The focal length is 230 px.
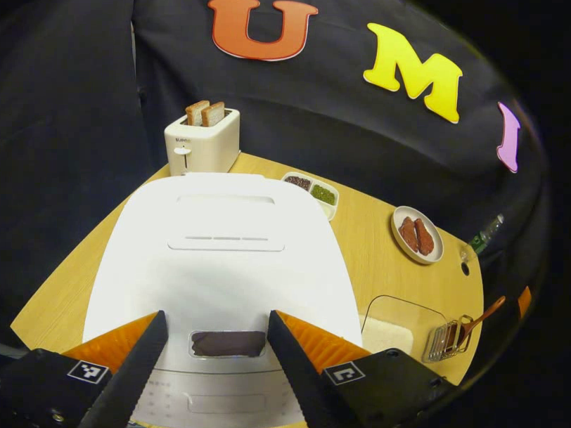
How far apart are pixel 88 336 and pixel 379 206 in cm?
66.1

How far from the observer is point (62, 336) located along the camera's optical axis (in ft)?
0.511

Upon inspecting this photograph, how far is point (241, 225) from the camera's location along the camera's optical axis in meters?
0.204

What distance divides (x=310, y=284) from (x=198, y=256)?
96 mm

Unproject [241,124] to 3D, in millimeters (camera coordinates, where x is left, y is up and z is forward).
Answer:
(118, 314, 629)

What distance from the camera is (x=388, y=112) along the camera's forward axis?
0.546m

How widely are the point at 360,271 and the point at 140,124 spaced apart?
32.16 inches

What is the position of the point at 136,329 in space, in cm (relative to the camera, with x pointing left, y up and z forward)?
(8.3, -7.9, 9.5)

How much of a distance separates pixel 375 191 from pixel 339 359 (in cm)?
70.7

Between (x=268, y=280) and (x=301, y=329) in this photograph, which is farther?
(x=268, y=280)

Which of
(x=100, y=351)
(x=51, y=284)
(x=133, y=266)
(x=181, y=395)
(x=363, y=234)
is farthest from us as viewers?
(x=363, y=234)

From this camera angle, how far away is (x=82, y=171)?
1.564ft

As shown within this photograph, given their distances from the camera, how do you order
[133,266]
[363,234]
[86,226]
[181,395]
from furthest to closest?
[86,226]
[363,234]
[133,266]
[181,395]

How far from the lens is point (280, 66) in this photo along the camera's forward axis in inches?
19.91

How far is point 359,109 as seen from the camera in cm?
56.0

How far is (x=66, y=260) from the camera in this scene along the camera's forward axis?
0.247 m

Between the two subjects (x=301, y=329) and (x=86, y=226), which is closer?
(x=301, y=329)

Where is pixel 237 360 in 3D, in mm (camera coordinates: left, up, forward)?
(25, -111, 119)

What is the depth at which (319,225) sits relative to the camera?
0.736ft

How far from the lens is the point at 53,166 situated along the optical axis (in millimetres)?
367

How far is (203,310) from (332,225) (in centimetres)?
39.4

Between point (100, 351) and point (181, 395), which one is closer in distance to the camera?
point (100, 351)

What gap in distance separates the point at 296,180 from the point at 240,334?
484 millimetres
